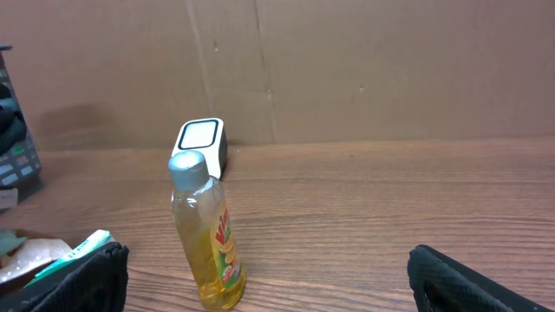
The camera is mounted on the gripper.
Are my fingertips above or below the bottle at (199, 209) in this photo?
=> below
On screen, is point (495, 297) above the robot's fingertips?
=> no
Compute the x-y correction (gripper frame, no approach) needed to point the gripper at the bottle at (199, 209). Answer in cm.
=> left: 6.5, down: 7.2
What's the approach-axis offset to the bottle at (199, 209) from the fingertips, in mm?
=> 128
